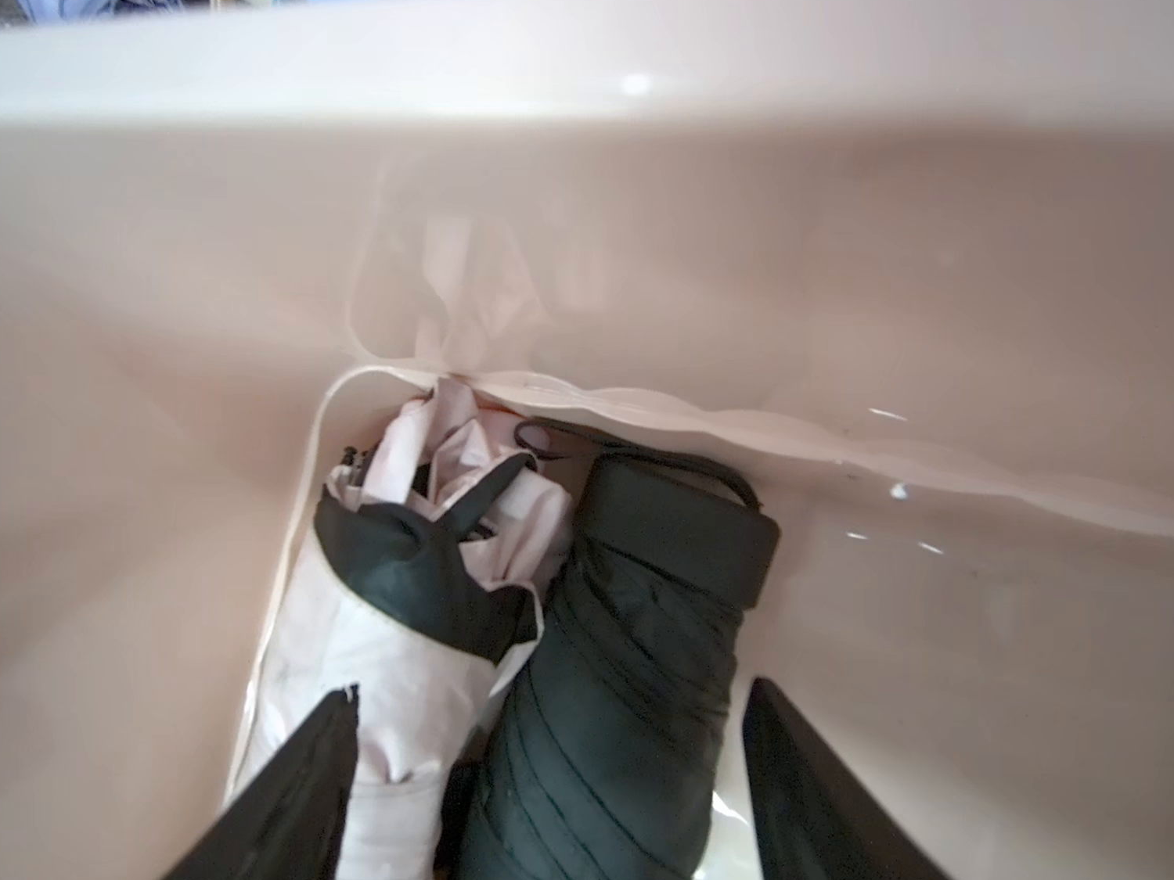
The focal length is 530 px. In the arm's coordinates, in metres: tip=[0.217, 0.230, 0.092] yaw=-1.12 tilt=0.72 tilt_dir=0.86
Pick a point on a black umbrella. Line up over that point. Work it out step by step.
Black umbrella: at (598, 777)
Going straight down, the gripper lands at: (596, 669)
Gap right in the image ≈ 0.000 m
Gap up in the image ≈ -0.022 m
Image right, in the arm's axes = (cos(yaw), sin(yaw)) = (cos(-1.12), sin(-1.12)) = (0.436, -0.900)
Image up, in the arm's axes = (-sin(yaw), cos(yaw)) = (0.900, 0.436)
Move = gap right · image right + gap up · image up = 0.000 · (0.436, -0.900) + (-0.022) · (0.900, 0.436) = (-0.020, -0.010) m
Goal = tip + move = (0.217, 0.230) + (-0.020, -0.010) = (0.197, 0.220) m
Length of the move = √((-0.020)² + (-0.010)²) = 0.022 m
Lined up before the move (within 0.02 m)? 0.022 ≥ 0.02, so no
